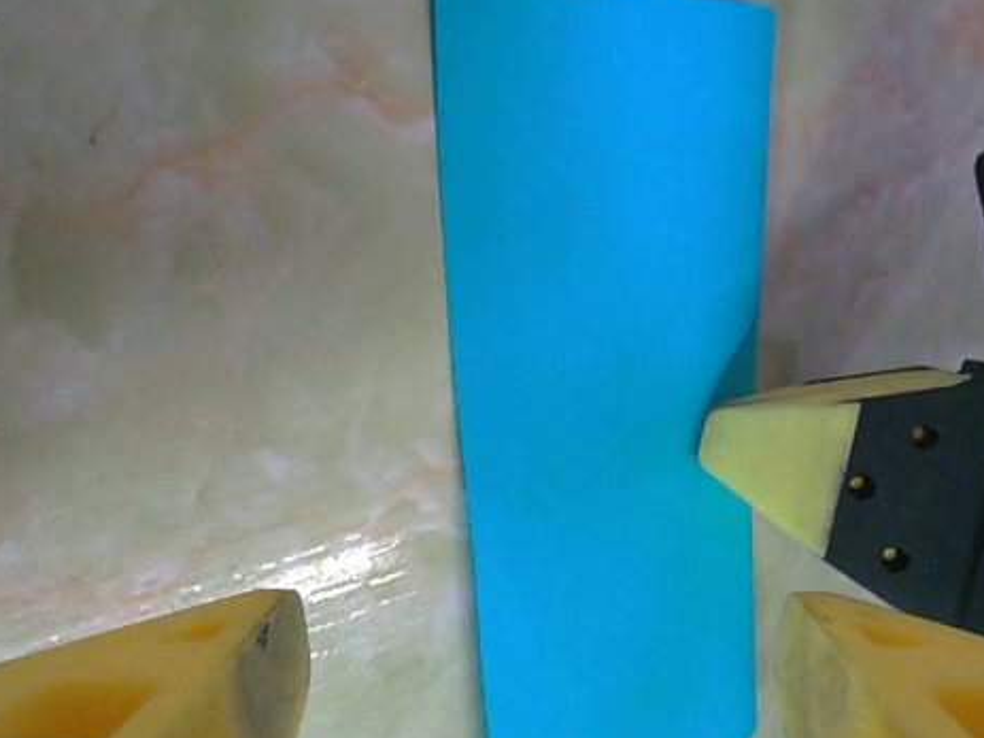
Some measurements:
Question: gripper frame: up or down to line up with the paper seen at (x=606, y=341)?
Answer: down

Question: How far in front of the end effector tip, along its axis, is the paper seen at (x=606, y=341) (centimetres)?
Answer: 9.3

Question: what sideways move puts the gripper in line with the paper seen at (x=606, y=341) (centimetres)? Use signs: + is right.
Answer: 1.4

